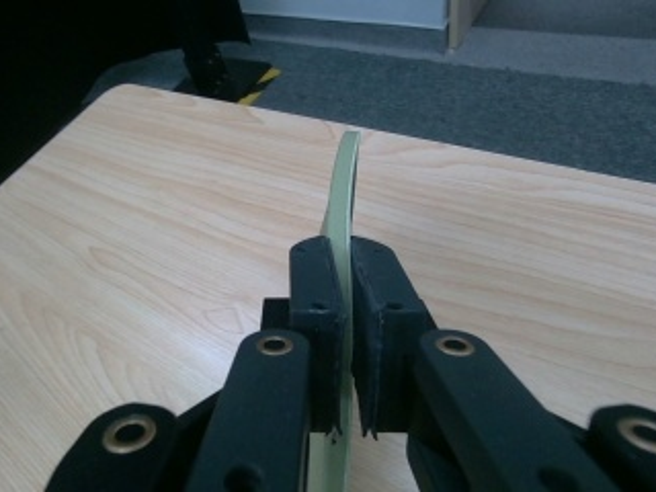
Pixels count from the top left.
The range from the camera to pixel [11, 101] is 118 centimeters.
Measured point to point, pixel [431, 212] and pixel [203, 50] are 134 centimeters apart.
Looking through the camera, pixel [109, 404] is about 25 centimeters away.
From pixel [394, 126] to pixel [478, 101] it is 23 centimeters.
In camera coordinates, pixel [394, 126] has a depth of 124 centimeters.
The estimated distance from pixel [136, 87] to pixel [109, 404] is 34 centimeters.
